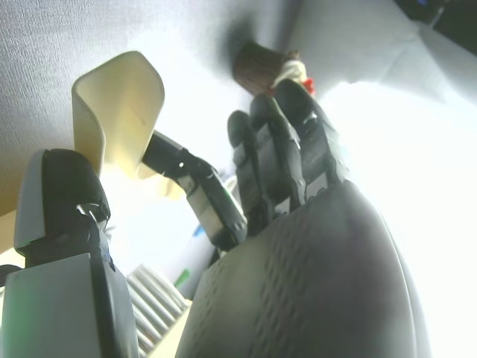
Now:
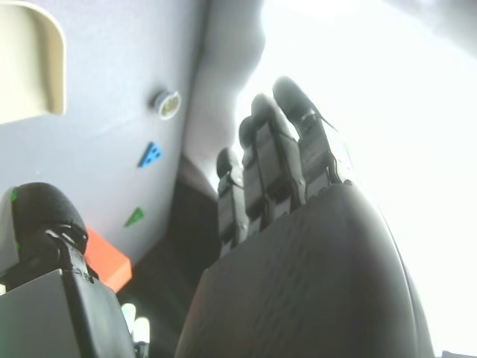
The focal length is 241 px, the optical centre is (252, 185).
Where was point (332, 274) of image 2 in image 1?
on the gripper
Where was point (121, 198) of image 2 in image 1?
[169, 272]
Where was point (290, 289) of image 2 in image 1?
on the gripper
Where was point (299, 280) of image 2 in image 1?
on the gripper
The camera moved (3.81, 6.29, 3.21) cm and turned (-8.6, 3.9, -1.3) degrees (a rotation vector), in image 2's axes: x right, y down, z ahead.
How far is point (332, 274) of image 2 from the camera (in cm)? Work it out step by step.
Match in image 1: it moves with the camera, so can't triangulate
Depth by eye ≈ 5.8 cm
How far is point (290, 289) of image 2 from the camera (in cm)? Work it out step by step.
Match in image 1: it moves with the camera, so can't triangulate
Depth by eye ≈ 6.4 cm
